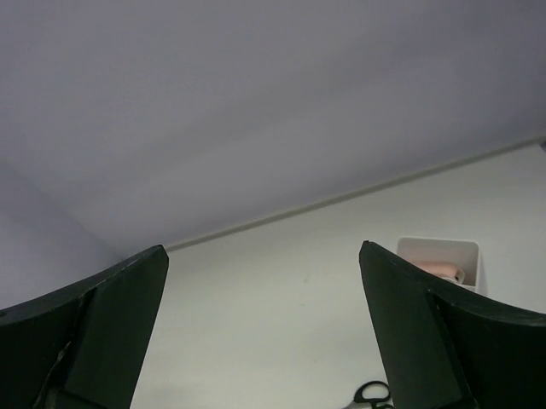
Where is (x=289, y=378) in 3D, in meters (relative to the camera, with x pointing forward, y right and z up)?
(0.510, 0.023, -0.262)

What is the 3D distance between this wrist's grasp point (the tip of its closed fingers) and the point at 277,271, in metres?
0.545

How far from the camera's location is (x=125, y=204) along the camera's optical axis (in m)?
0.896

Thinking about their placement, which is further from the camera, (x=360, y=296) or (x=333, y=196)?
(x=333, y=196)

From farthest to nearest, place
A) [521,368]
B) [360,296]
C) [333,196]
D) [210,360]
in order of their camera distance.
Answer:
[333,196] → [210,360] → [360,296] → [521,368]

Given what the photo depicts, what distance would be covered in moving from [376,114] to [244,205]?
0.388 metres

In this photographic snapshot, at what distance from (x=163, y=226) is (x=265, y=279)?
41.0cm

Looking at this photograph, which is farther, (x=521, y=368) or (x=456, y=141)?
(x=456, y=141)

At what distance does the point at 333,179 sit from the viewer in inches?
30.65

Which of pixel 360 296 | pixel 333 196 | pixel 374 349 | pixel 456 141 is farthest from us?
pixel 333 196

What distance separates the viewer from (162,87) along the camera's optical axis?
65.8cm

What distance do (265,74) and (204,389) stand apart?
567 mm

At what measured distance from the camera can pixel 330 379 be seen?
48.1 cm

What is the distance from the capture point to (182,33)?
0.585 m

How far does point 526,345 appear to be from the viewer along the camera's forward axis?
51 millimetres

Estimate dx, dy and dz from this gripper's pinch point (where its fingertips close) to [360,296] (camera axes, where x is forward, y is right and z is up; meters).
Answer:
(0.404, 0.146, -0.127)

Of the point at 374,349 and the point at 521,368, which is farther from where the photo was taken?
the point at 374,349

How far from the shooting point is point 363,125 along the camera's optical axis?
0.675m

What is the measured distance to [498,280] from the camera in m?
0.468

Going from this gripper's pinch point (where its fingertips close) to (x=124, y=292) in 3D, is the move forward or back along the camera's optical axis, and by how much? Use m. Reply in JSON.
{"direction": "back", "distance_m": 0.042}

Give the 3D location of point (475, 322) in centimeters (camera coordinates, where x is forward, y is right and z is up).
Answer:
(6.5, 3.9, -2.3)

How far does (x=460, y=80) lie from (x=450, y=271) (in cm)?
36.9

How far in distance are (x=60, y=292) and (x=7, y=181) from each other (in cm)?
93.3

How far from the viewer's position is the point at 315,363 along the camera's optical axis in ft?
1.669

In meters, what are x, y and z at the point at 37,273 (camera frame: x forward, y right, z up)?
(0.831, -0.590, -0.165)

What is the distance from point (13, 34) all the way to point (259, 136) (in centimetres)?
48.6

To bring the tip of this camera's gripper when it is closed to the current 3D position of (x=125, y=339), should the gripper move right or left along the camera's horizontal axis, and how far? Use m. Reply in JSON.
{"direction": "left", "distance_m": 0.042}
